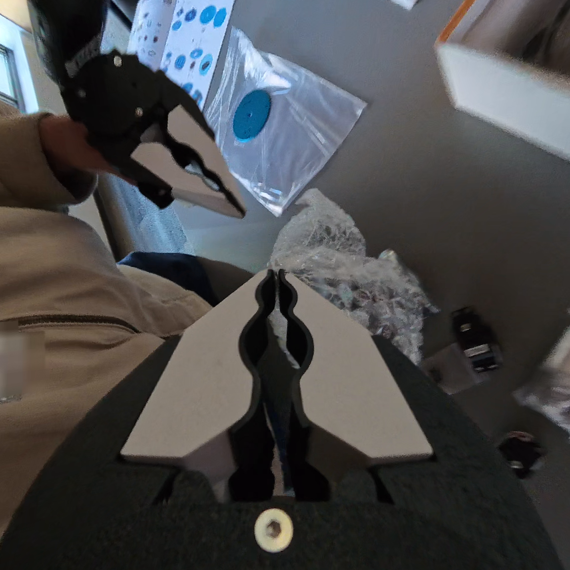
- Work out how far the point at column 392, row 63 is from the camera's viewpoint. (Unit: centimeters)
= 39.9
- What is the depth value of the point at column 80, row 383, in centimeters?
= 23.5
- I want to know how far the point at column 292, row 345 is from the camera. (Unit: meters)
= 0.107
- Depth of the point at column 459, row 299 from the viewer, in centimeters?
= 31.5
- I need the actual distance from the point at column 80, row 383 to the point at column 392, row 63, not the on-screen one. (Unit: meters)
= 0.461
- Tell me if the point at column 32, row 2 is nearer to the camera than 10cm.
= no
